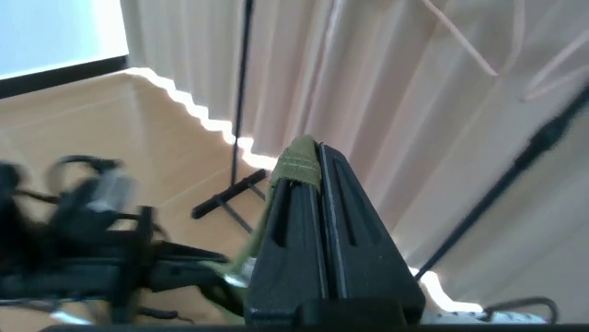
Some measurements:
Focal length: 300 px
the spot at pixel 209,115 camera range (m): 1.466
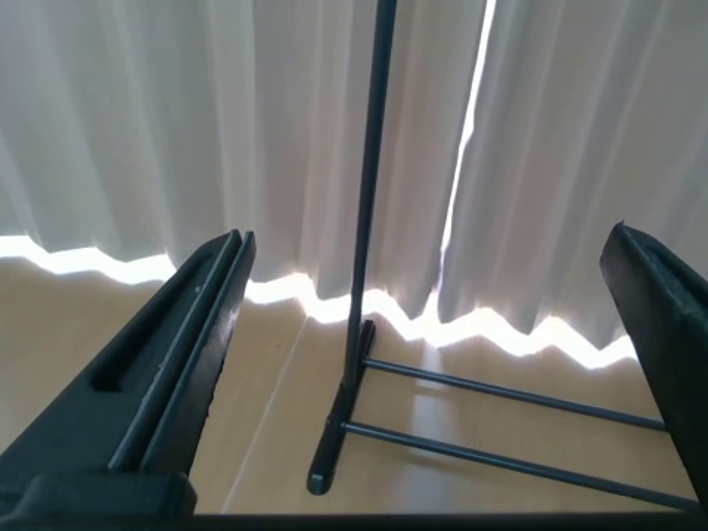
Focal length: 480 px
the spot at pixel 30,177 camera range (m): 1.149
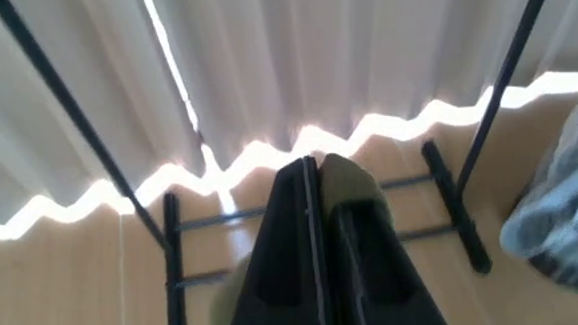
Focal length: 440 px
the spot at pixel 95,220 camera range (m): 1.229
